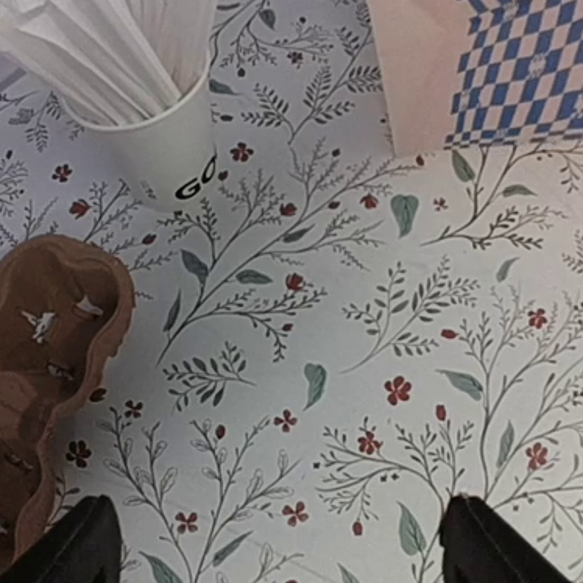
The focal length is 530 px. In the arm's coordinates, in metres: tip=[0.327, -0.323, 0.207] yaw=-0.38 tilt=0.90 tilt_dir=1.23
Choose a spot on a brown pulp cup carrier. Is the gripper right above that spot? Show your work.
Brown pulp cup carrier: at (53, 315)
Going straight down, the gripper lands at: (300, 510)
Offset right in the picture ≈ -0.163 m
Offset up in the picture ≈ 0.118 m
Picture right, in the arm's axes = (cos(yaw), sin(yaw)) = (cos(-0.38), sin(-0.38)) = (0.929, -0.371)
Picture up, in the arm's axes = (-sin(yaw), cos(yaw)) = (0.371, 0.929)
Move = offset right × picture right + offset up × picture up = -0.163 × (0.929, -0.371) + 0.118 × (0.371, 0.929) = (-0.108, 0.170) m
New position = tip + move = (0.327, -0.323) + (-0.108, 0.170) = (0.219, -0.153) m
Distance to move = √((-0.108)² + 0.170²) = 0.201 m
Lined up (within 0.02 m)? 0.201 ≥ 0.02, so no
